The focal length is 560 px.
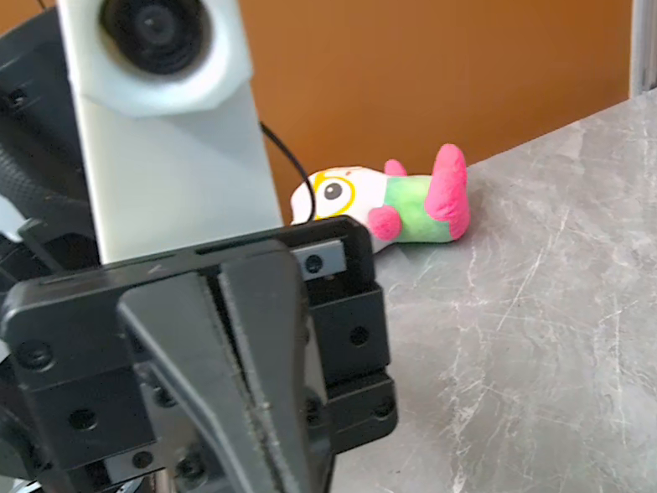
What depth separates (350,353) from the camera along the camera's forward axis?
179mm

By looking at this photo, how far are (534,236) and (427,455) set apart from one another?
0.27 meters

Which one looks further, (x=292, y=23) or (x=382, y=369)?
(x=292, y=23)

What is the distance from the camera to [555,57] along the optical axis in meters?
0.76

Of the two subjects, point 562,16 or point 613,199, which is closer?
point 613,199

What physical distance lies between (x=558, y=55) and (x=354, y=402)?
714 millimetres

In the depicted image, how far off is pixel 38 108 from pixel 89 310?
0.09m

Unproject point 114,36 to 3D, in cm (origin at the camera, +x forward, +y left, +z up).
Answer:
(12.9, 4.1, 3.8)

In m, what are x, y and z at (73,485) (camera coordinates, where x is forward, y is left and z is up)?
(0.167, 0.071, -0.064)

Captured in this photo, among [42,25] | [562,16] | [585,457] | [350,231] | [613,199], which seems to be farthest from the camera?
[562,16]

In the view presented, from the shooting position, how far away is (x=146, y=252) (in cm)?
17.2

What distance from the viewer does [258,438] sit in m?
0.11

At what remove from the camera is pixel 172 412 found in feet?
0.47

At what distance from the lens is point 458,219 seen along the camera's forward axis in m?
0.56

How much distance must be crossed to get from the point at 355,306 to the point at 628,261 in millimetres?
415

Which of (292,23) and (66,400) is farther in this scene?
(292,23)

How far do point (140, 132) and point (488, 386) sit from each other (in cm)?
34.7

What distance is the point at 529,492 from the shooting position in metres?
0.34

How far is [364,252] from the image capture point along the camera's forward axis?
18.1 cm

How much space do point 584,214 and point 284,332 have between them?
51.9cm

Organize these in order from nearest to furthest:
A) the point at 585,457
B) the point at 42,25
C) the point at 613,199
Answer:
the point at 42,25
the point at 585,457
the point at 613,199

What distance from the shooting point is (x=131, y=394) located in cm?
16.1

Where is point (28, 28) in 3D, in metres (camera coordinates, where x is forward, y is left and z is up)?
(0.204, 0.090, 0.061)
